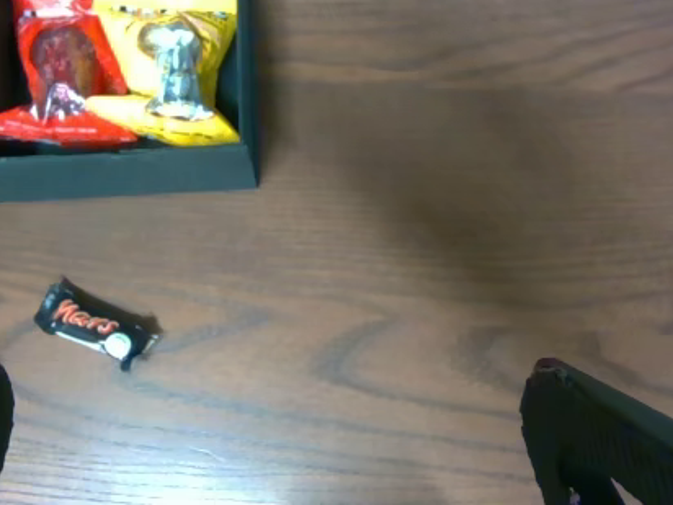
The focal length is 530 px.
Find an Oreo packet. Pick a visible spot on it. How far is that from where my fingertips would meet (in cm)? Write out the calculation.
Where the fingertips would meet: pixel (262, 403), depth ≈ 9.5 cm
Oreo packet: pixel (77, 317), depth ≈ 35.5 cm
Forward = object depth - fingertip depth = 35.5 - 9.5 = 26.0 cm
Right of the fingertips ≈ -12.4 cm
Down from the fingertips ≈ 3.8 cm
Distance = sqrt(forward^2 + right^2 + down^2) = sqrt(26.0^2 + (-12.4)^2 + 3.8^2) = 29.1 cm
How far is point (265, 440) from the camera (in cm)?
34.2
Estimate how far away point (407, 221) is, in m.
0.378
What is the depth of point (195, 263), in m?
0.379
